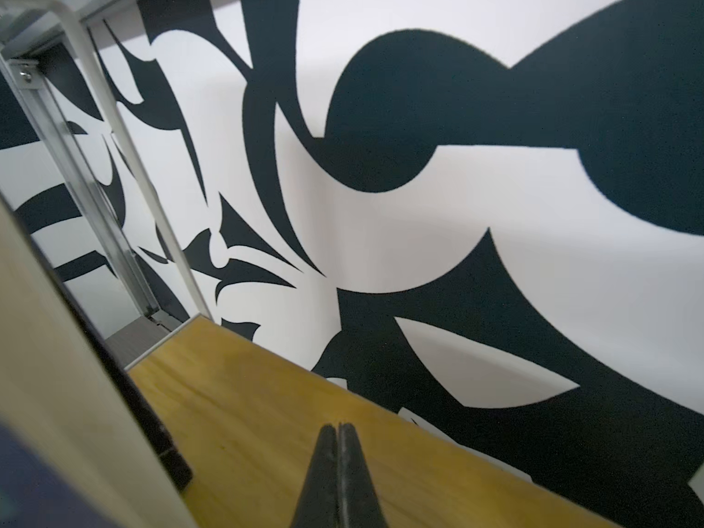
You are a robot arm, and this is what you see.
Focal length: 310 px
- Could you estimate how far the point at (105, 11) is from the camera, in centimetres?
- The point at (105, 11) sits 25.9 centimetres from the camera.
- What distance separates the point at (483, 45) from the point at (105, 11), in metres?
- Going straight from the point at (483, 45) to the point at (105, 11) covers 0.317 metres.
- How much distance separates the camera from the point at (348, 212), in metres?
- In camera coordinates, the point at (348, 212) has a depth of 0.224 metres.
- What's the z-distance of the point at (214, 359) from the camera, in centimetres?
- The point at (214, 359) is at a depth of 16.6 centimetres.
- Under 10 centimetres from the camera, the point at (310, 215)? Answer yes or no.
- No.
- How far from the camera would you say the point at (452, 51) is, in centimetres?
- Along the camera's viewing axis, the point at (452, 51) is 14.3 centimetres out.
